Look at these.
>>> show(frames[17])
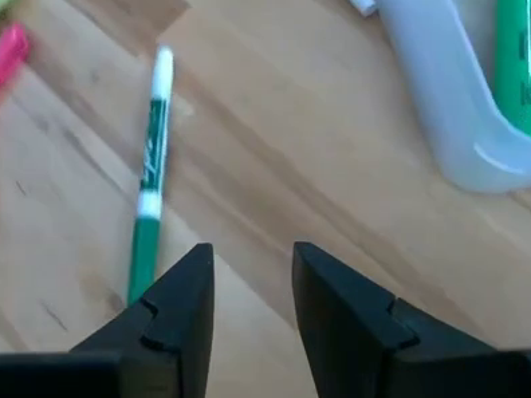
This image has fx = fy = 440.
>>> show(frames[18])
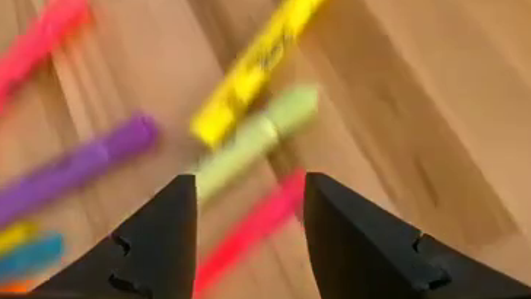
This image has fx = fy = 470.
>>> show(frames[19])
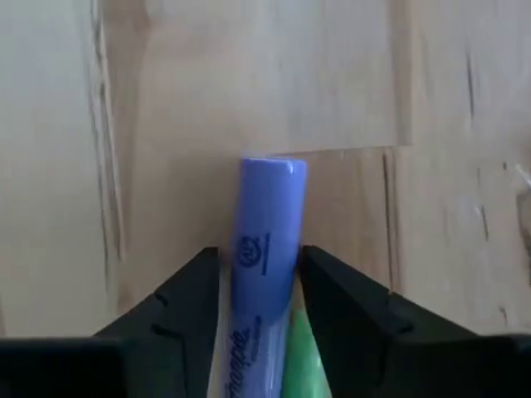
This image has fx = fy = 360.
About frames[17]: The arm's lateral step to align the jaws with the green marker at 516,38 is 12.0 centimetres right.
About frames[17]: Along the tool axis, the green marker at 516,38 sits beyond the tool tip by 10.3 centimetres.
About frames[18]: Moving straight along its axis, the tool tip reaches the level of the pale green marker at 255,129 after 11.7 centimetres.
